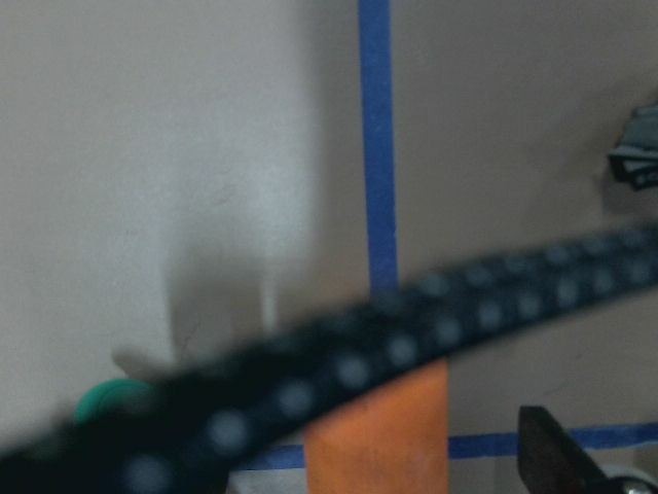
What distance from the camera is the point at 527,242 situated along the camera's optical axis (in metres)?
0.17

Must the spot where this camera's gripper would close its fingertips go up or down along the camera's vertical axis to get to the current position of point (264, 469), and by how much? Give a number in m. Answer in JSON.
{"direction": "down", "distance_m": 0.029}

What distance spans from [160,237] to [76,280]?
0.113 ft

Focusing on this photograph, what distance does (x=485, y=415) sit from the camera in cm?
18.5

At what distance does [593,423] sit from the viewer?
187 millimetres

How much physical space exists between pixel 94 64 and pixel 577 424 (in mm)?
220

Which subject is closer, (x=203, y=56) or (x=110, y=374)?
(x=203, y=56)

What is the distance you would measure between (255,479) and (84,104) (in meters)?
0.15

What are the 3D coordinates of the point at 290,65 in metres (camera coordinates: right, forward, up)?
(-0.014, 0.158, 0.061)

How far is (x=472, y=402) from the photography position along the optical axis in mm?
184

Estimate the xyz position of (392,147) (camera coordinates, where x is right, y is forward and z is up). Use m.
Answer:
(0.021, 0.164, 0.035)

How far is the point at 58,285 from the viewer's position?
170 millimetres

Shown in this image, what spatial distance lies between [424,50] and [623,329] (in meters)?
0.13

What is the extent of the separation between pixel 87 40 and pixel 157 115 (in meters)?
0.03

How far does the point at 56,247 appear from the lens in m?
0.17

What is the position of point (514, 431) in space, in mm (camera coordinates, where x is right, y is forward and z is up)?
(72, 187, -72)

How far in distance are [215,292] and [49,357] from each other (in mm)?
67

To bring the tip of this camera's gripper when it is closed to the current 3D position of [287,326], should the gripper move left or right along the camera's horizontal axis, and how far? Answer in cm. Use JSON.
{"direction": "left", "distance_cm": 2.9}

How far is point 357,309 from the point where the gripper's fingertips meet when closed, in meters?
0.04

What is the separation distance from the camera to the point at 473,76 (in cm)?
16.0

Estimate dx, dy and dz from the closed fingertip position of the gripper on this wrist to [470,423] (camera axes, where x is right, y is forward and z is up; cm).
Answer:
(4.1, 2.5, -1.0)

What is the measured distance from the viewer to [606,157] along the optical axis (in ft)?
0.54

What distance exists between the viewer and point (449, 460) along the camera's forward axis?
188 mm
